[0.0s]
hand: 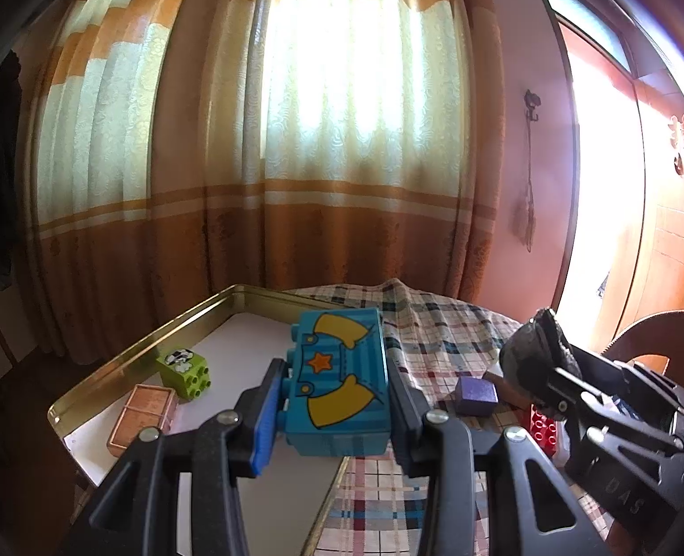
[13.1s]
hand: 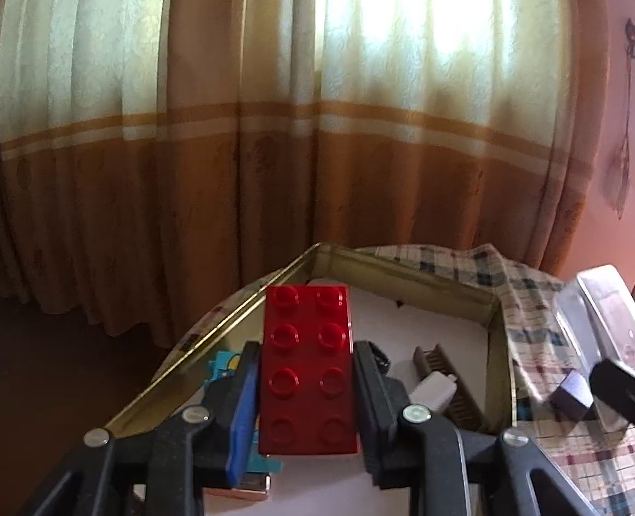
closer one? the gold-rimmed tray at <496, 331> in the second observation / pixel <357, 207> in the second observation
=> The gold-rimmed tray at <496, 331> in the second observation.
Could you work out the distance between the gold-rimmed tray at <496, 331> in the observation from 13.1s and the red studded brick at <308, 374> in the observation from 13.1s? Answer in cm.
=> 22.8 cm.
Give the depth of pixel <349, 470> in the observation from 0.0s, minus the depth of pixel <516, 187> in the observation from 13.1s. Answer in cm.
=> -46.6 cm.
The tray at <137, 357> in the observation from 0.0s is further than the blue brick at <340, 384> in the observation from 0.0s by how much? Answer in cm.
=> 8.7 cm.
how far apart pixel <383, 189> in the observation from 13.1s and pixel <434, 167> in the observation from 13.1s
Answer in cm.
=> 11.7 cm.
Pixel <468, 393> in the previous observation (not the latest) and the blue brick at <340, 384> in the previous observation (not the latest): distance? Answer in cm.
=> 18.4 cm.
